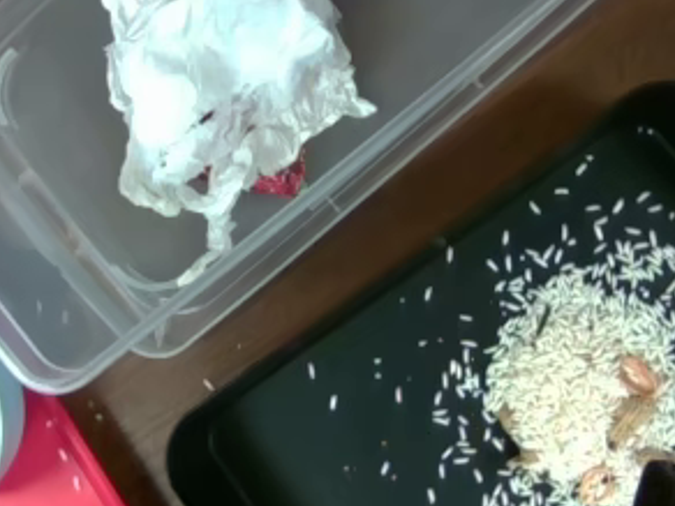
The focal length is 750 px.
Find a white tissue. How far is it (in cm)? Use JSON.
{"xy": [227, 51], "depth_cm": 31.2}
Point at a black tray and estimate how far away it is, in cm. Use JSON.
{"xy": [290, 500], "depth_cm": 34.9}
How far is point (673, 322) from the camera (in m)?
0.33
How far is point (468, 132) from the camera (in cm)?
34.5
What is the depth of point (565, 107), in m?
0.34
